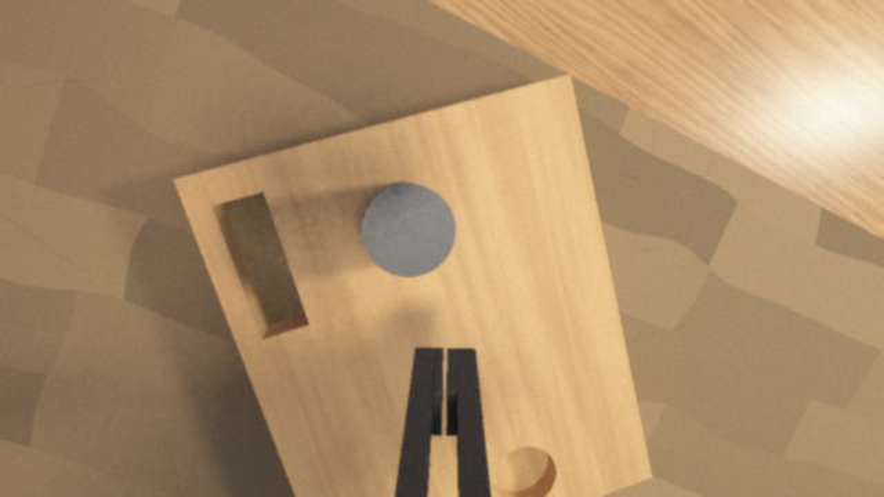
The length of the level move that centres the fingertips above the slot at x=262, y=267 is 2.3 inches.
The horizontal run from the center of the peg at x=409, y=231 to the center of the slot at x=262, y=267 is 2.0 inches.
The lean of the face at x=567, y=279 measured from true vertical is 90°.
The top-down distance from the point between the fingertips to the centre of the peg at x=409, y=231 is 1.3 inches.
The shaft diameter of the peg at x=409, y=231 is 1.1 inches.
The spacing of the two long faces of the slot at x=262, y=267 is 0.7 inches.
